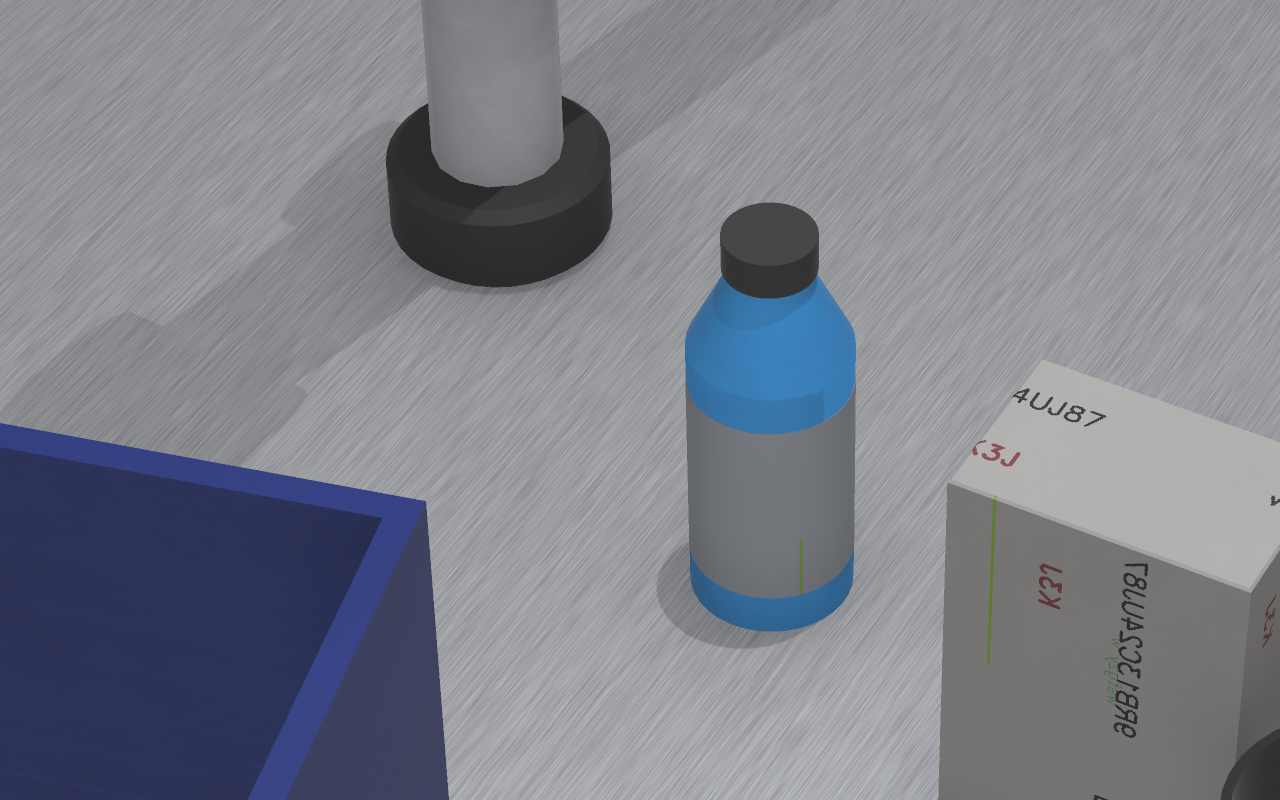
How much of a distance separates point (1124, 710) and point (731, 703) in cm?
16.8

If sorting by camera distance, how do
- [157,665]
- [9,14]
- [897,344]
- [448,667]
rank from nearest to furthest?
[157,665]
[448,667]
[897,344]
[9,14]

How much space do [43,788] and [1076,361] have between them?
1.400 ft

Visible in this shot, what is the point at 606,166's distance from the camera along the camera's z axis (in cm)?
157.4

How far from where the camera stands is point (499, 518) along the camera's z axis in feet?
4.884

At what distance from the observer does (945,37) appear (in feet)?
5.498

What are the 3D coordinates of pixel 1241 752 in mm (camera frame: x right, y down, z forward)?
(171, 100, 1288)

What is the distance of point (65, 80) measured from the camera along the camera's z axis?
1669mm

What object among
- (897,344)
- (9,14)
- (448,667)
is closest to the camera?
(448,667)

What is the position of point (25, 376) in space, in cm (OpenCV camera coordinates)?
(-21.0, -0.8, 154.7)

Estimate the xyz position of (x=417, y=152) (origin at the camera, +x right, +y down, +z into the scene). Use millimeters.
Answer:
(-78, -86, 1577)

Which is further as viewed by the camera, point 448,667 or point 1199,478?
point 448,667

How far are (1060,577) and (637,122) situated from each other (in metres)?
0.414

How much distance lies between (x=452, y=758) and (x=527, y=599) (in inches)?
2.89

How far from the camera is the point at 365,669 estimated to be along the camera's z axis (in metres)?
1.146

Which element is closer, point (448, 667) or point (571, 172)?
point (448, 667)

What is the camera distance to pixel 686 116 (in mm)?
1644

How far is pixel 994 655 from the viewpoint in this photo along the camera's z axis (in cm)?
131.0

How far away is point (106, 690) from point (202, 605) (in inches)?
2.05

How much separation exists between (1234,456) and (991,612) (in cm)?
8.3

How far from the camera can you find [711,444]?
1.403 meters

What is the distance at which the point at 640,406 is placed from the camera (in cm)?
152.8
